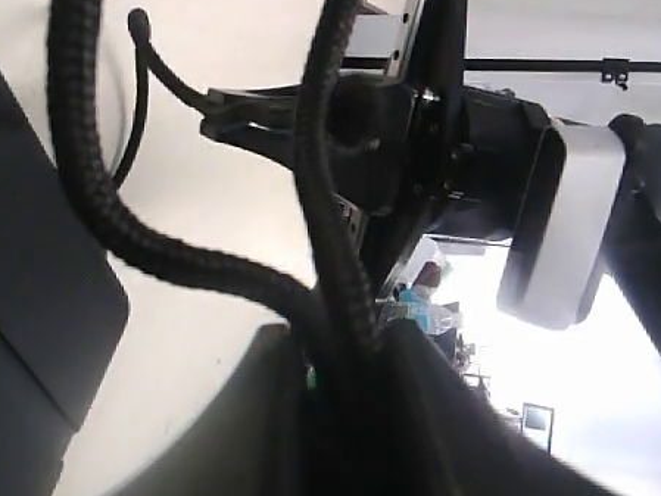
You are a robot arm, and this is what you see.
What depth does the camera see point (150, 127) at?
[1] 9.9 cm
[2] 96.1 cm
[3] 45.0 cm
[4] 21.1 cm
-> 3
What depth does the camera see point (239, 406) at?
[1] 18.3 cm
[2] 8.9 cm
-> 2
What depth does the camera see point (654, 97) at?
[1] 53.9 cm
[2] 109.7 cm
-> 2
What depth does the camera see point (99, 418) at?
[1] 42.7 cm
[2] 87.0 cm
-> 1
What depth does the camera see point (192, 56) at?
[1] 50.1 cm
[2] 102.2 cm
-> 1
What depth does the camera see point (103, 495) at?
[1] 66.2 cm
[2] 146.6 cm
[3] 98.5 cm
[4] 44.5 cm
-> 4
